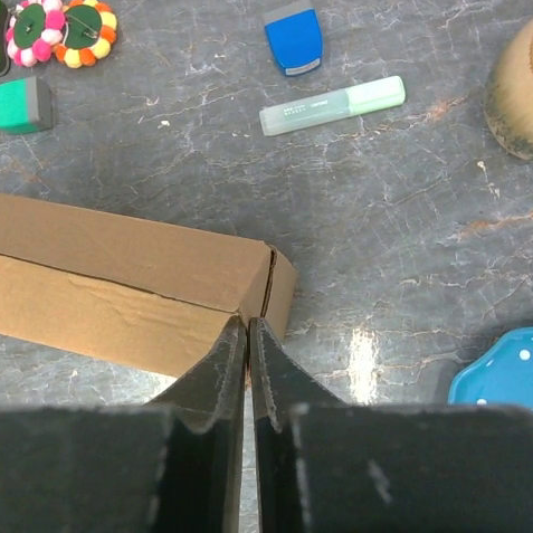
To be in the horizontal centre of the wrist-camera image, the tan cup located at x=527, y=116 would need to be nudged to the left.
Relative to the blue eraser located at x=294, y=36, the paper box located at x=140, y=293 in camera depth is closer.
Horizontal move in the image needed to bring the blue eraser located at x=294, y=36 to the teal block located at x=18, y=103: left.
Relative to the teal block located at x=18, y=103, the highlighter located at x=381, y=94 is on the right in the image.
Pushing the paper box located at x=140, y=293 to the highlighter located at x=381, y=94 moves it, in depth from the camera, farther
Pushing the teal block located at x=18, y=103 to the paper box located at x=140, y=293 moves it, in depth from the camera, closer
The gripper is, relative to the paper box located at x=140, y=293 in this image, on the right.
